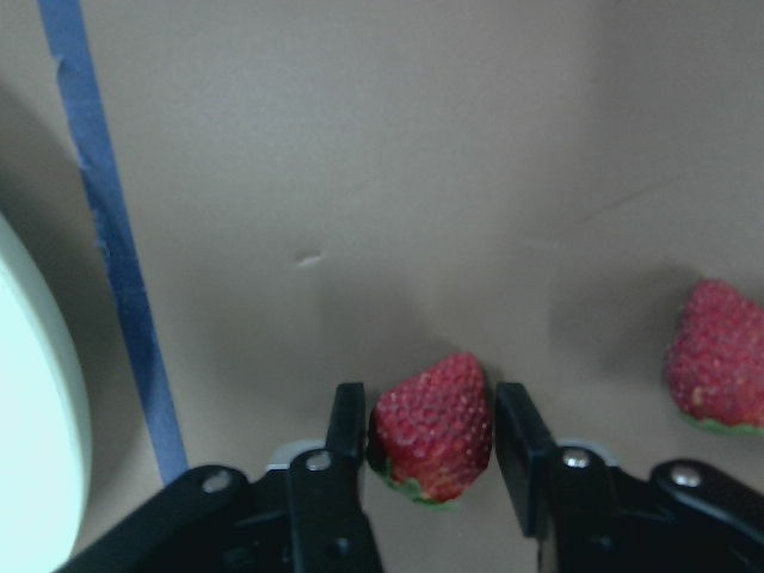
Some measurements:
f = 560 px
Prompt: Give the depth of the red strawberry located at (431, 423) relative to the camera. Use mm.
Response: 133 mm.

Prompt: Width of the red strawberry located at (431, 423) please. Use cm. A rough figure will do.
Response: 3 cm.

